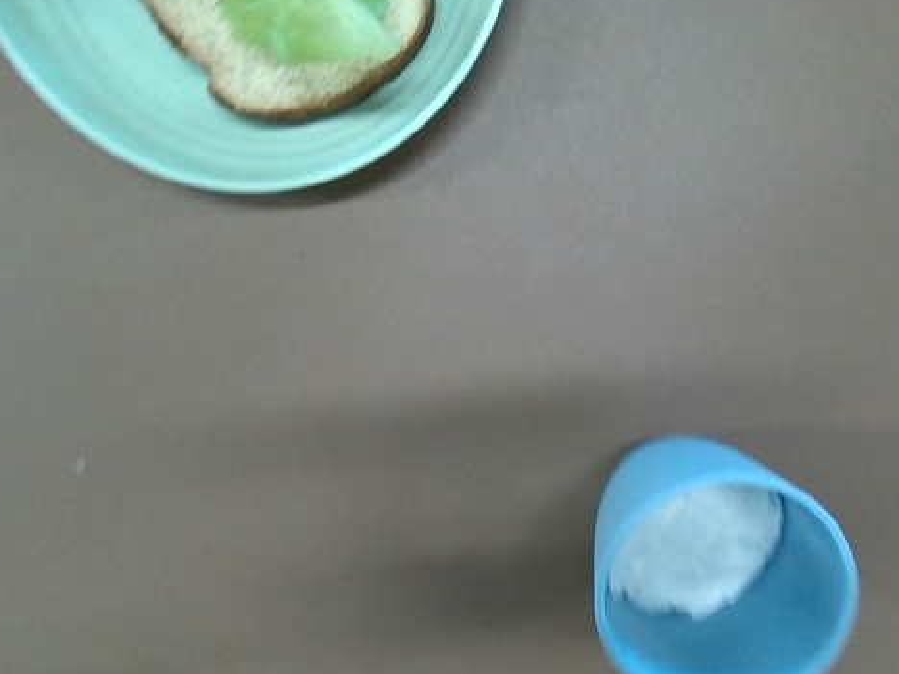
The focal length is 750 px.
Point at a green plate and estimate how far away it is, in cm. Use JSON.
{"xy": [75, 33], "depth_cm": 27.9}
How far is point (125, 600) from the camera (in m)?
0.343
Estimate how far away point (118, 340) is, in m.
0.315
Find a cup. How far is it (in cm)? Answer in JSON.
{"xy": [763, 648], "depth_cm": 26.8}
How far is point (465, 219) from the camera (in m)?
0.302
